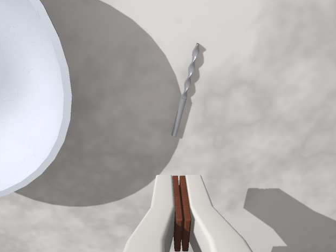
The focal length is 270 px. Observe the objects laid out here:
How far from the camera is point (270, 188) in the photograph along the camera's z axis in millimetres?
178

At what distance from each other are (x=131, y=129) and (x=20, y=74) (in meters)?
0.061

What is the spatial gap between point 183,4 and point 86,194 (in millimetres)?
124

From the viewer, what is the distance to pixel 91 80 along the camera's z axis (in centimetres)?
13.5

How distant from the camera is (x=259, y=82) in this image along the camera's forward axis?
5.58 inches

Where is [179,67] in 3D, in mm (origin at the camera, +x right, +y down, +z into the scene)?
(6, -29, 135)

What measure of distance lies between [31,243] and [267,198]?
16.7 cm

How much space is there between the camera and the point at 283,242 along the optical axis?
20.6cm

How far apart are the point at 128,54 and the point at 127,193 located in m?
0.088

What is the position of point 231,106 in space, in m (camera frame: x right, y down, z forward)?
(0.034, -0.011, 0.147)

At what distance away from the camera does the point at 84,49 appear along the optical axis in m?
0.127

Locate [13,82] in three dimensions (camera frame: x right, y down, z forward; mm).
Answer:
(-74, -21, 128)

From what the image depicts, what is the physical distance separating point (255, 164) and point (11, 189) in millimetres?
133

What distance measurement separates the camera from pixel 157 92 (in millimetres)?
141

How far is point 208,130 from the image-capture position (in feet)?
0.504

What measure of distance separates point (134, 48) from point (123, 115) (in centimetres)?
3.6

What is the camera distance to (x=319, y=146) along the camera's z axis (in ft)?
0.539

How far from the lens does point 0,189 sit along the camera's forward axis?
0.123 meters
